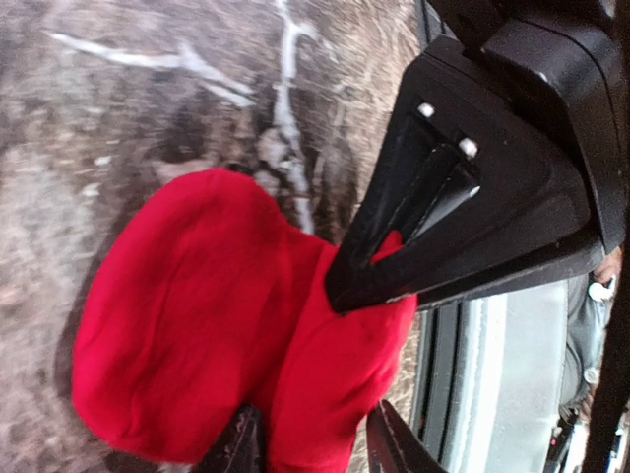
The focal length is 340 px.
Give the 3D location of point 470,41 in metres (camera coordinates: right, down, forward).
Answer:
(0.037, -0.044, 0.062)

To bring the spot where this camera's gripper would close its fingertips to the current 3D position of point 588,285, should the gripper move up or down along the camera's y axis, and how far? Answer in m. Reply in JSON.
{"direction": "down", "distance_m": 0.063}

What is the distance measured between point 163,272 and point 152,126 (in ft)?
0.138

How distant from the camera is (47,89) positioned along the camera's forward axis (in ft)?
0.219

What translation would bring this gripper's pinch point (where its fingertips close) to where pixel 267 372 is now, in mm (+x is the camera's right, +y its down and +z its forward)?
(-14, -11, 6)

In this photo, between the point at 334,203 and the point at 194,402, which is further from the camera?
the point at 334,203

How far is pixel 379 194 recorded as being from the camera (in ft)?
0.316

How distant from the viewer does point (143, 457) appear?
0.073 metres

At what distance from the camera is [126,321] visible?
0.072 meters

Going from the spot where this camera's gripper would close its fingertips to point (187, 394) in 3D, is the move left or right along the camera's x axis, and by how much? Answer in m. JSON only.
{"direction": "left", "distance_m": 0.035}

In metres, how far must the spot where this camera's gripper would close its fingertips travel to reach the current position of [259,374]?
0.020

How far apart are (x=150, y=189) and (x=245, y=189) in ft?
0.088

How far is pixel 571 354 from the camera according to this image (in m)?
0.580

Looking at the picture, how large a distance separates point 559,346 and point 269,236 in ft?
1.795

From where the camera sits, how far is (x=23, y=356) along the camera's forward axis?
5.8cm

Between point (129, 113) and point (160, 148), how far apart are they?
0.046 ft

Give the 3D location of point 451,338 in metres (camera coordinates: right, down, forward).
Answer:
(0.084, 0.058, 0.179)

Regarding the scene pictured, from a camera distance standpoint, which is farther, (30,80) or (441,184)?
(441,184)

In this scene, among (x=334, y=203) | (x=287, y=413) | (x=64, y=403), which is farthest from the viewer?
(x=334, y=203)

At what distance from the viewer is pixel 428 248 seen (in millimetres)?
74

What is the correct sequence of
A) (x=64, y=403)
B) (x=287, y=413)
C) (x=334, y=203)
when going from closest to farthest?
1. (x=64, y=403)
2. (x=287, y=413)
3. (x=334, y=203)

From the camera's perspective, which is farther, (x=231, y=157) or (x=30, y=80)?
(x=231, y=157)

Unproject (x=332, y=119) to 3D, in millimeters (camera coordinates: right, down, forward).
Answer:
(10, -49, 134)

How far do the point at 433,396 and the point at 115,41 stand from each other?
211mm

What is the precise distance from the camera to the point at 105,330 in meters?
0.068

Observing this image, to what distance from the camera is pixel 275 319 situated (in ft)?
0.331

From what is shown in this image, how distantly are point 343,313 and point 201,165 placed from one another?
2.40 inches
